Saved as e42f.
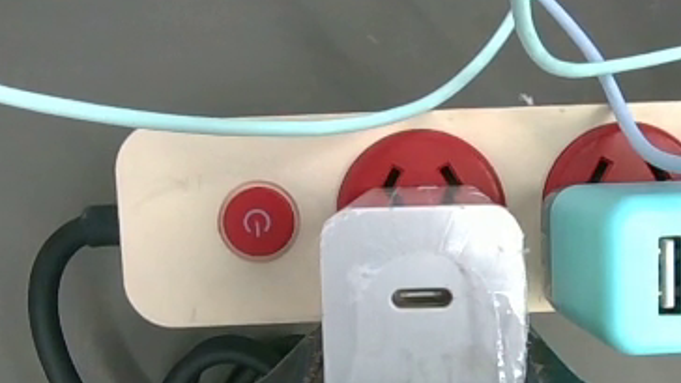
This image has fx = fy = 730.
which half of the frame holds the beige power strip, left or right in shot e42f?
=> Left
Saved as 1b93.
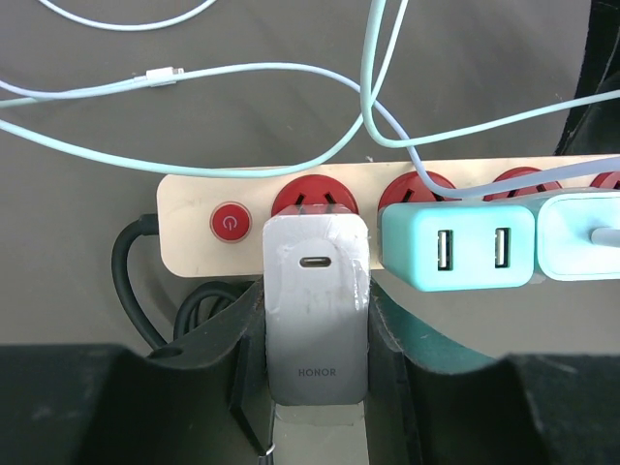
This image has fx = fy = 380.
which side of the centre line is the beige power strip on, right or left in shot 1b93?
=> Left
